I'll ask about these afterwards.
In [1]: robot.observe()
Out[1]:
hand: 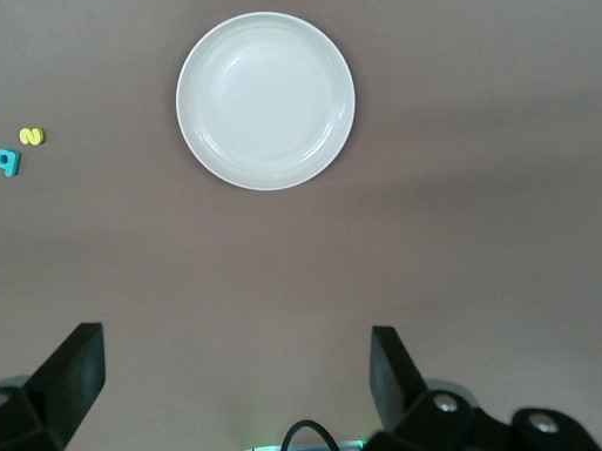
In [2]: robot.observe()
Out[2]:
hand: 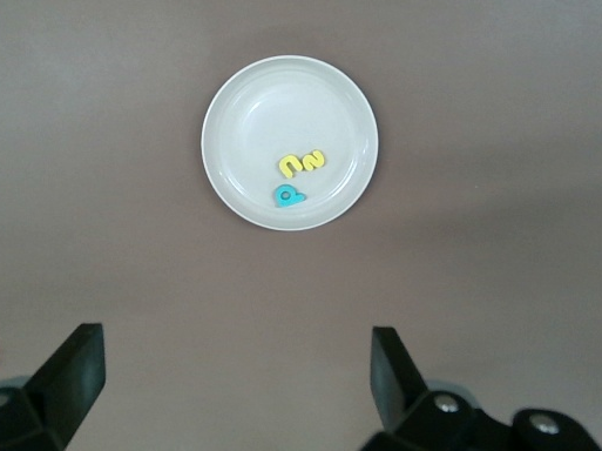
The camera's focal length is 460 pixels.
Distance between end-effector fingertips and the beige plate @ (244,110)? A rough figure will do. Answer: ~38 cm
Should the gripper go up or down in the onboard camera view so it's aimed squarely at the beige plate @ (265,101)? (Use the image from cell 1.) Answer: up
